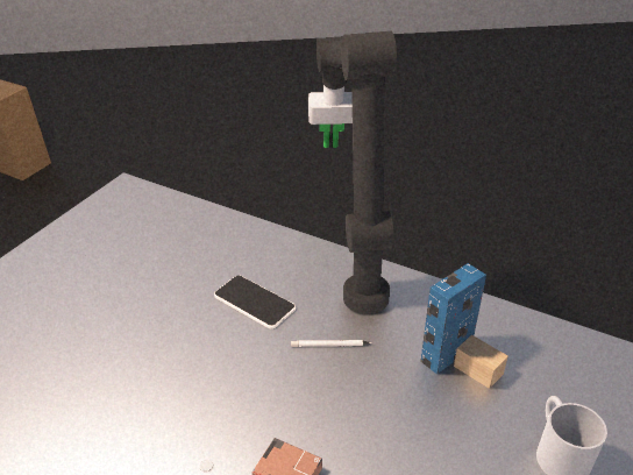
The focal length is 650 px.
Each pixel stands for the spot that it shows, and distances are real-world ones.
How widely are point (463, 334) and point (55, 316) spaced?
77.9cm

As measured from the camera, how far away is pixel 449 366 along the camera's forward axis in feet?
3.748

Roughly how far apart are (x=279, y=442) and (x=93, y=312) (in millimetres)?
502

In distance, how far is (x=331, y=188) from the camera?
2952mm

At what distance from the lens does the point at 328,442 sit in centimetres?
101.9

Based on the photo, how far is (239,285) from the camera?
1307 mm

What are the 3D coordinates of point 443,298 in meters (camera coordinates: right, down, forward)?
(0.200, 0.096, 1.026)

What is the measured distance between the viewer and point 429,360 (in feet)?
3.694

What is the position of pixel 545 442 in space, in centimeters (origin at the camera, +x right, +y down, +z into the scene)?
(33.7, 30.3, 95.6)

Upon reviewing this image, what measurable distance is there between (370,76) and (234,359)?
540 millimetres

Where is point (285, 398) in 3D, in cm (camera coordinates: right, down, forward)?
(-5.2, 27.3, 109.0)

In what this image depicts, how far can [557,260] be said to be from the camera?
2525 millimetres

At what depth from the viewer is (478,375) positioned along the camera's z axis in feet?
3.626

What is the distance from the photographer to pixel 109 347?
1.189 metres

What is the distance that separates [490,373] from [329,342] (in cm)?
28.4

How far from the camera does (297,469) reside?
0.950 meters
